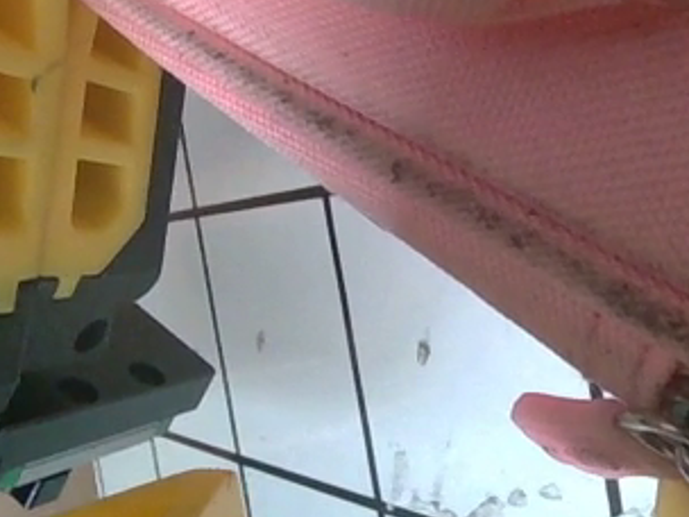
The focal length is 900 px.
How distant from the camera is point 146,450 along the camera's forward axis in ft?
1.52

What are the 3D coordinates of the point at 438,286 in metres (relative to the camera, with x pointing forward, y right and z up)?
(0.240, 0.025, -0.007)

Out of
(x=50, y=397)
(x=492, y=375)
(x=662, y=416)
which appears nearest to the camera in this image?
(x=662, y=416)

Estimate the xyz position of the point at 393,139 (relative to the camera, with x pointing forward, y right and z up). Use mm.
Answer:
(84, 5, 11)

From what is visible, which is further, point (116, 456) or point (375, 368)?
point (116, 456)

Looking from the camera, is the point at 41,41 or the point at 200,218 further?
the point at 200,218

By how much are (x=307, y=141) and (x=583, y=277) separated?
0.03 m

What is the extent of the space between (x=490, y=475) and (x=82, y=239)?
0.464 ft

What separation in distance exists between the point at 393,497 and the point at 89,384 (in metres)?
0.15

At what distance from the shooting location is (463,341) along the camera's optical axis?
0.23m

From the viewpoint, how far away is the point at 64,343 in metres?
0.14

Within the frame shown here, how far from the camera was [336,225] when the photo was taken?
0.909ft

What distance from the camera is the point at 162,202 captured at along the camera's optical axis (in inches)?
5.72

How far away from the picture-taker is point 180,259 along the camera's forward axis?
0.39 metres

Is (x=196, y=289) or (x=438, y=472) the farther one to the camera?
(x=196, y=289)

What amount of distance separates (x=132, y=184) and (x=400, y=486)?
0.17 metres

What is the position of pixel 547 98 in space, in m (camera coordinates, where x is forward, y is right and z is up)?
(0.074, 0.017, 0.014)

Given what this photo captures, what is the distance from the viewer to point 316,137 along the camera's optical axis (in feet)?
0.29

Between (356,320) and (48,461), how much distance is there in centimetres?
14.0

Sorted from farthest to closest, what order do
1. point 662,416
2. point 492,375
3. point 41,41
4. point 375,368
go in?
point 375,368 → point 492,375 → point 41,41 → point 662,416

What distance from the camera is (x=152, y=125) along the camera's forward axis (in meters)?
0.14

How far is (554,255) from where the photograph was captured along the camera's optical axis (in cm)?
7.5

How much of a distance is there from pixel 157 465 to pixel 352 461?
0.19m
